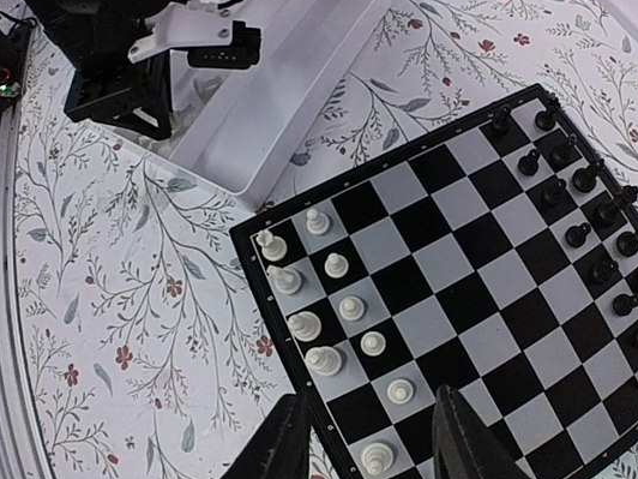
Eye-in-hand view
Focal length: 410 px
Question: How far am I from the black chessmen near x=630, y=241, measured at the fingertips? Use cm.
Answer: The black chessmen near x=630, y=241 sits 24.7 cm from the gripper's fingertips.

Question: Estimate the left/right move needed to align the gripper with the board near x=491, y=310. Use cm.
Answer: Taken left-right from the claw, the board is located 8.2 cm right.

Question: How far must I push the gripper forward so the fingertips line up with the board? Use cm.
Answer: Projected onto the approach axis, the distance from the fingertips to the board comes to 13.5 cm.

